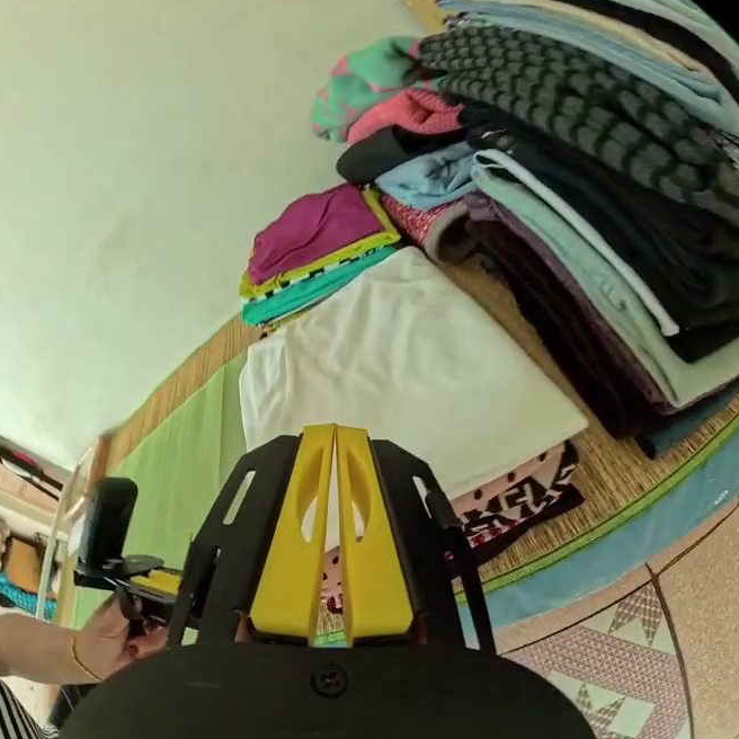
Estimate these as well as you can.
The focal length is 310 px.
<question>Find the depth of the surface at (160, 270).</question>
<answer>0.802 meters</answer>
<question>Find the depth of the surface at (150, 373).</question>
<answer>0.984 meters</answer>
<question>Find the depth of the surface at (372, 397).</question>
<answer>0.281 meters</answer>
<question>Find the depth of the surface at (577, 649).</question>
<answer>0.484 meters</answer>
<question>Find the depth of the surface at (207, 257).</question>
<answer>0.830 meters</answer>
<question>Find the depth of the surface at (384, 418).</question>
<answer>0.260 meters</answer>
